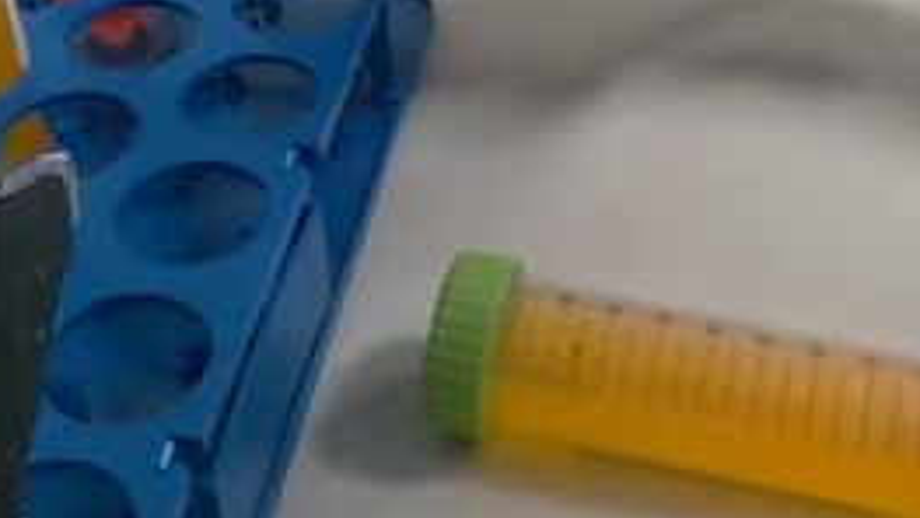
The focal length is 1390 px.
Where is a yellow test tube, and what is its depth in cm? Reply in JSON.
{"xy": [540, 365], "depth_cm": 24.0}
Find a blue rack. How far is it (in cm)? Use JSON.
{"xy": [222, 103], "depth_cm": 28.0}
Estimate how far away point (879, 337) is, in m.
0.272
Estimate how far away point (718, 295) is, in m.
0.284
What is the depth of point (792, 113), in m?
0.329
